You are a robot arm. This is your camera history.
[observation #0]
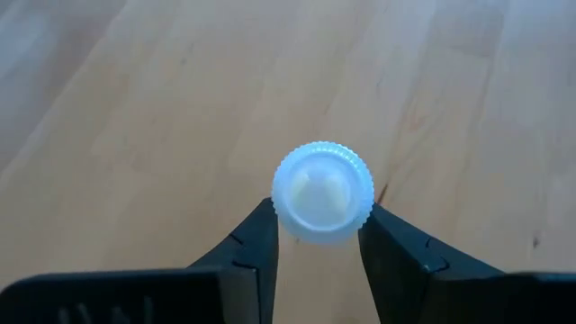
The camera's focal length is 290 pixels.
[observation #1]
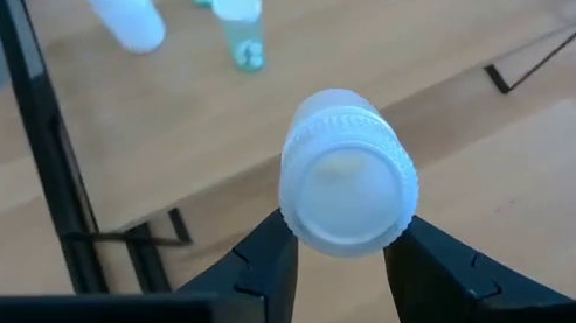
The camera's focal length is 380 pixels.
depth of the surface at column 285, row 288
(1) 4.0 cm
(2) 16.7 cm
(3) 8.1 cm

3

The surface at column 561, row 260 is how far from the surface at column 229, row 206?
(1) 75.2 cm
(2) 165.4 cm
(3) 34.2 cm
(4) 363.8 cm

3

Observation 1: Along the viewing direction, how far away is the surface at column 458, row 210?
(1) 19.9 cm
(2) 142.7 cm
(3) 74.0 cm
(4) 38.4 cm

4

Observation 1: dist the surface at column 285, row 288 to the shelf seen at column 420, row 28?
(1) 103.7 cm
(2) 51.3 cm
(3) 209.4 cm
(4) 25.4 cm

4

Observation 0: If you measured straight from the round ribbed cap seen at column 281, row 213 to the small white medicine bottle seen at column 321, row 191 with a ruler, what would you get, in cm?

1.3 cm

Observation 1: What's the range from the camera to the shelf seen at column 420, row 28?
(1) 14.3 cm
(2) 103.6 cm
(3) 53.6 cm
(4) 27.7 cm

4

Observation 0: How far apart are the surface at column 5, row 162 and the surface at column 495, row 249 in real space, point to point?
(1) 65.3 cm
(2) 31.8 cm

2

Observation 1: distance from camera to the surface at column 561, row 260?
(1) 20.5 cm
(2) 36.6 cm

2

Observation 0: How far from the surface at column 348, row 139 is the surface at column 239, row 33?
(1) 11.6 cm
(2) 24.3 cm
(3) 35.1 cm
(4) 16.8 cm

1

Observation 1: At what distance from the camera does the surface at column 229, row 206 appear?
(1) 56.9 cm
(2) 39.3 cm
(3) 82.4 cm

2

